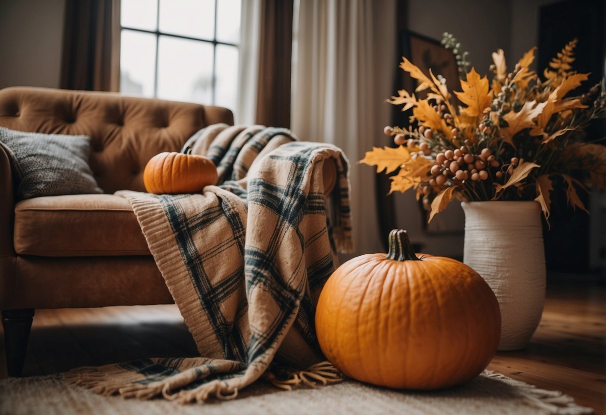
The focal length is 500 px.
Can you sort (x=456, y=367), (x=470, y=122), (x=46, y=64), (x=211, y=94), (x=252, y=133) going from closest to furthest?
(x=456, y=367)
(x=470, y=122)
(x=252, y=133)
(x=46, y=64)
(x=211, y=94)

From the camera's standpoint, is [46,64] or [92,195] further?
[46,64]

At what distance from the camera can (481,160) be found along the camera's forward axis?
4.37ft

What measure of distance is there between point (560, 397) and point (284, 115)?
2234mm

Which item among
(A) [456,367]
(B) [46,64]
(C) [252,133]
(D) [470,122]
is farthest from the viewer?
(B) [46,64]

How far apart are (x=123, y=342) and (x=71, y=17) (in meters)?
1.65

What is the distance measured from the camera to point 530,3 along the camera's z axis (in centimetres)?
409

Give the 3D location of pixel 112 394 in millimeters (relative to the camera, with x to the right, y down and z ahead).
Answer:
(-361, 355, 949)

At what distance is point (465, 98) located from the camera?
132cm

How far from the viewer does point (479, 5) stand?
4074 millimetres

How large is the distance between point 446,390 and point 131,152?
1419 millimetres

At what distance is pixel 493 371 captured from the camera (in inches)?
45.6

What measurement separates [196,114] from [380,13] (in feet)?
6.14

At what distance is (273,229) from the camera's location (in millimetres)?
1189

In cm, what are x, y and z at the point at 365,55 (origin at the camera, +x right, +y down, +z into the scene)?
(40, -98, 320)

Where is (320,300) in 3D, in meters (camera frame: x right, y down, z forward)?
(0.04, 0.21, 1.11)

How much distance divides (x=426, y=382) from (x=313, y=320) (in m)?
0.34

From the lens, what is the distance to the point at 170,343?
1.46 meters

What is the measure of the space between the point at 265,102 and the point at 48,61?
1101 millimetres

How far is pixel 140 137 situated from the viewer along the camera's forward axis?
1.92 metres

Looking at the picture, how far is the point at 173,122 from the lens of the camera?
2.02 m

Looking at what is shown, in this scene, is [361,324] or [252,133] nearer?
[361,324]

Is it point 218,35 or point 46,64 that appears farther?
point 218,35
